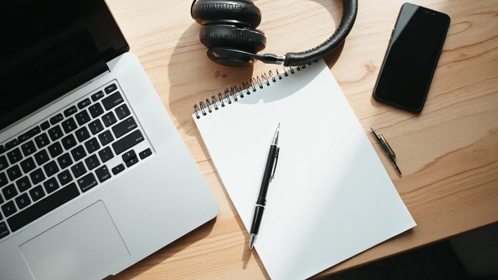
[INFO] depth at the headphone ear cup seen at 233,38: 500 mm
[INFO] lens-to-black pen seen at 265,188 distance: 518 mm
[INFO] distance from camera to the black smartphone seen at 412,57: 551 mm
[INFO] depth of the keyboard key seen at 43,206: 496 mm
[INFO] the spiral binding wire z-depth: 547 mm
